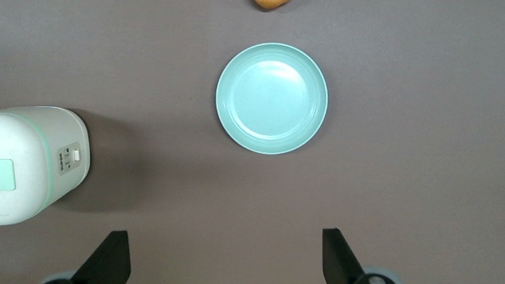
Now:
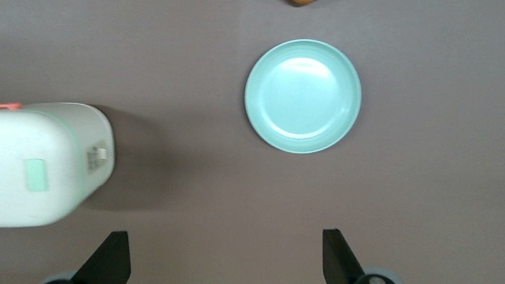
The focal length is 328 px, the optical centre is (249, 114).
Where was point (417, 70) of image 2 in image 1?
[384, 71]
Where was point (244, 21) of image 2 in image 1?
[215, 26]
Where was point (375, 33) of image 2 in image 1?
[342, 36]
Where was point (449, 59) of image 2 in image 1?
[415, 61]
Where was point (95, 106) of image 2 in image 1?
[72, 110]
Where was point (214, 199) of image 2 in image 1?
[188, 200]
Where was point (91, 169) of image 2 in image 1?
[63, 170]
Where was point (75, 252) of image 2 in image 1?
[54, 254]
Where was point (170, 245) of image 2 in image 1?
[146, 246]
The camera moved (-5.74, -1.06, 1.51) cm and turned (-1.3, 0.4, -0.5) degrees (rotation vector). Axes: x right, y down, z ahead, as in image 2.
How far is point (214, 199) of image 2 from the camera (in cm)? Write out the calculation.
Match in image 1: (188, 200)
Lens distortion: small
Without the rotation = (188, 200) rotated by (1.3, -0.4, 0.5) degrees = (185, 192)
Shift in x = 185 - 214 = -29 px
Pixels from centre = 185 - 249 = -64 px
Depth = (focal length * move right - pixels from centre * move ahead) / shift = (328 * (-5.74) - (-64) * 1.51) / (-29) = (-1882.72 - (-96.64)) / (-29) = -1786.08 / (-29) = 61.6 cm
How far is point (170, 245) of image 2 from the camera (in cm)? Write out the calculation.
Match in image 1: (146, 246)
Lens distortion: small
Without the rotation = (146, 246) rotated by (1.3, -0.4, 0.5) degrees = (143, 237)
Shift in x = 143 - 170 = -27 px
Pixels from centre = 143 - 249 = -106 px
Depth = (focal length * move right - pixels from centre * move ahead) / shift = (328 * (-5.74) - (-106) * 1.51) / (-27) = (-1882.72 - (-160.06)) / (-27) = -1722.66 / (-27) = 63.8 cm
